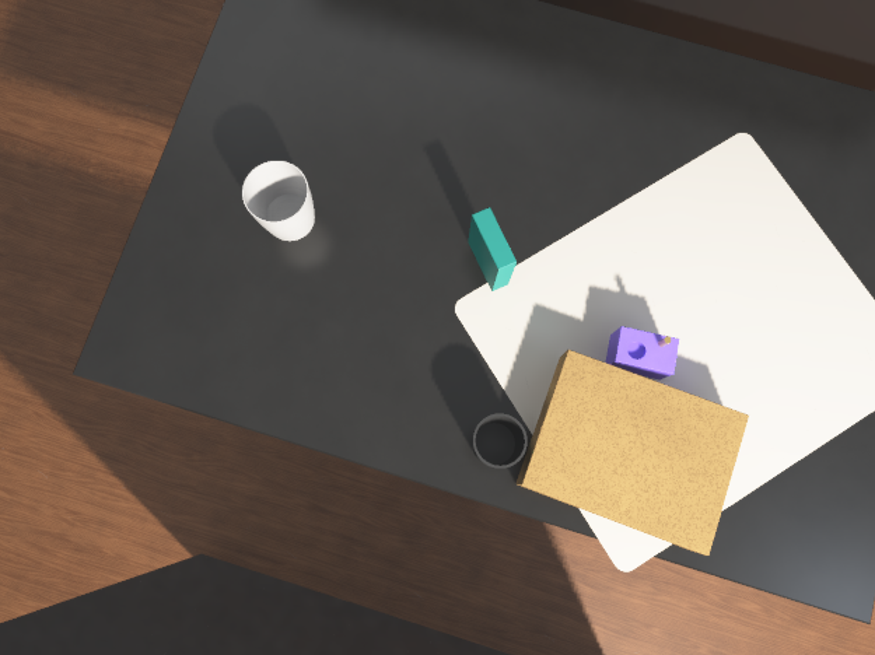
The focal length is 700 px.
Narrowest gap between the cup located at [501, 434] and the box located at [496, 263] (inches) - 6in
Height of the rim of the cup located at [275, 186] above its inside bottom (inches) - 3in
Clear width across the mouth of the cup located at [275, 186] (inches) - 3in
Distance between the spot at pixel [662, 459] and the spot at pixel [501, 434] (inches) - 7in
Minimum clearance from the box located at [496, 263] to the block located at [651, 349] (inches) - 5in
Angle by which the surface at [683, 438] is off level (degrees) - 0°
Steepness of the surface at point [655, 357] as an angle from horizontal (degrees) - 0°
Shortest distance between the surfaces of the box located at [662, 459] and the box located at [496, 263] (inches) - 4in
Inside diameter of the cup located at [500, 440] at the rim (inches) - 2in
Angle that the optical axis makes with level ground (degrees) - 78°
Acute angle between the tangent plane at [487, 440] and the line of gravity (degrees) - 90°
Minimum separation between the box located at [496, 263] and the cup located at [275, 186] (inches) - 7in
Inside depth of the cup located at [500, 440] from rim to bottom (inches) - 3in
